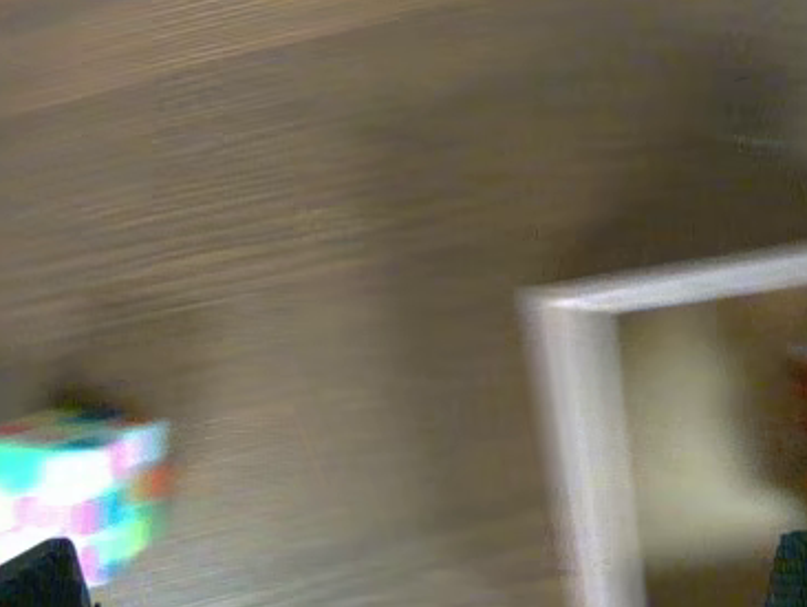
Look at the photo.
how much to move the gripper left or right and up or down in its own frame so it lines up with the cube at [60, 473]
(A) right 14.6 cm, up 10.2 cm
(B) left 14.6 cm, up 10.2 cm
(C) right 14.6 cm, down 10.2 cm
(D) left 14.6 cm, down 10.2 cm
D
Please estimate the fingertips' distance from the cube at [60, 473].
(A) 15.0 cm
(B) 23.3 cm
B
